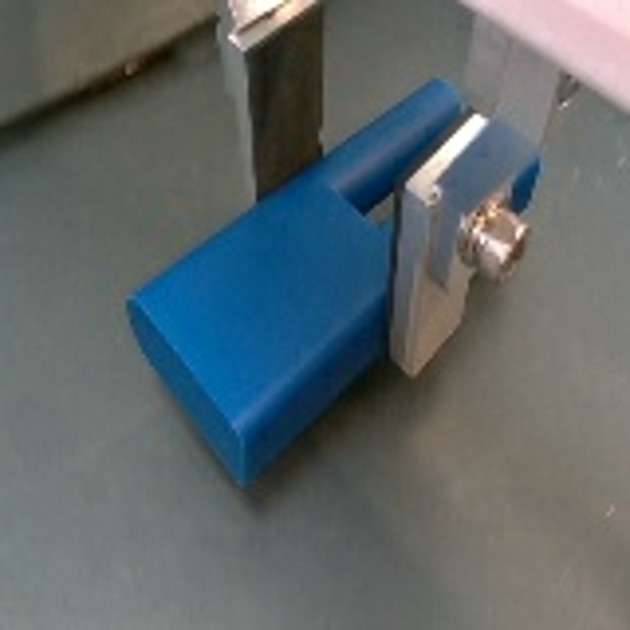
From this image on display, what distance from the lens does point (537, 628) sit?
4.53 inches

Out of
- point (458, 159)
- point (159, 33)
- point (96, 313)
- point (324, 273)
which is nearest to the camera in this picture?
point (458, 159)

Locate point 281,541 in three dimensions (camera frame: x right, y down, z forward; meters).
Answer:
(-0.007, 0.035, 0.125)

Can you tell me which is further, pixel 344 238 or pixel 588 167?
pixel 588 167

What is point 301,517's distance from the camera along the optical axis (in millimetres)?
128

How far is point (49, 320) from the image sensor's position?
0.159 metres

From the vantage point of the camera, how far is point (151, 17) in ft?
0.714

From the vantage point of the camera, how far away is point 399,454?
0.137 m

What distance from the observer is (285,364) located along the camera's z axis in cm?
11.7

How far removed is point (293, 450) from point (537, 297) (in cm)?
7.5

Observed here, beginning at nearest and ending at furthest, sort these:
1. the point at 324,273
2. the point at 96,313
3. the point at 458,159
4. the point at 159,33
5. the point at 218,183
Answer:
the point at 458,159 < the point at 324,273 < the point at 96,313 < the point at 218,183 < the point at 159,33

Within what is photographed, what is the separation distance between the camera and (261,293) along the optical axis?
0.128 metres

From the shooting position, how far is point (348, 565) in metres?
0.122

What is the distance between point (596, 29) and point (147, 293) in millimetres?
93

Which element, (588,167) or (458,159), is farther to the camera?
(588,167)

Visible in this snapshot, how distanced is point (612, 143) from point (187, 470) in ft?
0.520

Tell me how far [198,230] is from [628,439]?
11.9 cm

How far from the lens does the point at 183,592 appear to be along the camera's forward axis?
11.9 centimetres

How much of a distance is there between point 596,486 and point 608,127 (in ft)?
0.368

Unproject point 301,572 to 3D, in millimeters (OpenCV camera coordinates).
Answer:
(-3, 39, 121)

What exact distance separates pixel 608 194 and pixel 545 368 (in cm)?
6.2

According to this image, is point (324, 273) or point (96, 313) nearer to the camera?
point (324, 273)

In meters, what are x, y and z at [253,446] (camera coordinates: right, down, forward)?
(-0.011, 0.018, 0.112)
